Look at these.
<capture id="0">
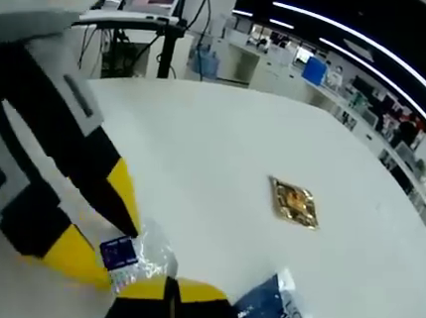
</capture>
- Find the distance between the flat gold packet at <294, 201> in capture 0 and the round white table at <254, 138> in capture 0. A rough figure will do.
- The actual distance between the flat gold packet at <294, 201> in capture 0 and the round white table at <254, 138> in capture 0 is close to 12 cm.
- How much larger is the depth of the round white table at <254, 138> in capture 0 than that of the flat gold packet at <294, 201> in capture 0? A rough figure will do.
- The difference in camera distance, the round white table at <254, 138> in capture 0 minus the flat gold packet at <294, 201> in capture 0, is 9 cm.
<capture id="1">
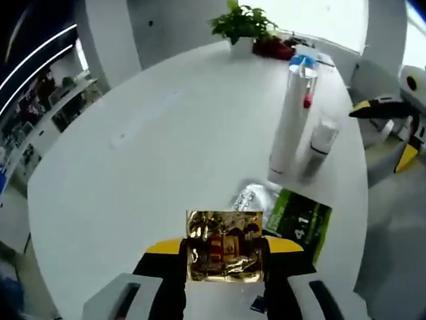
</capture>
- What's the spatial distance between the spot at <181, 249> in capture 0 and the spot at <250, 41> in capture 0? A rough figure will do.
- The spot at <181, 249> in capture 0 and the spot at <250, 41> in capture 0 sit about 394 cm from each other.
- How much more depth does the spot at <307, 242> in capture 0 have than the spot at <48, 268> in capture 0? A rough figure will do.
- With the spot at <48, 268> in capture 0 set to zero depth, the spot at <307, 242> in capture 0 sits at 10 cm.
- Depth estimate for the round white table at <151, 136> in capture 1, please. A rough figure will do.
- In camera coordinates, the round white table at <151, 136> in capture 1 has a depth of 37 cm.
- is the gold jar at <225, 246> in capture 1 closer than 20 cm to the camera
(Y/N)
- Y
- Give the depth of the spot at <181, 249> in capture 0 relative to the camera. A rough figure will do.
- The spot at <181, 249> in capture 0 appears at a camera distance of 13 cm.
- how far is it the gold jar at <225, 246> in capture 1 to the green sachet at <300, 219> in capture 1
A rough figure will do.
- Between the gold jar at <225, 246> in capture 1 and the green sachet at <300, 219> in capture 1, the distance is 15 cm.
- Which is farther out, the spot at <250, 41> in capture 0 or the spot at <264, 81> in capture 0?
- As for the spot at <250, 41> in capture 0 and the spot at <264, 81> in capture 0, the farther away is the spot at <250, 41> in capture 0.
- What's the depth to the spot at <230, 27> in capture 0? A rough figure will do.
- The spot at <230, 27> in capture 0 is at a depth of 327 cm.
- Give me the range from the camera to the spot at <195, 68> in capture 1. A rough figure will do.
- The spot at <195, 68> in capture 1 is at a depth of 70 cm.
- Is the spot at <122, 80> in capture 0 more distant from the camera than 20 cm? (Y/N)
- Y
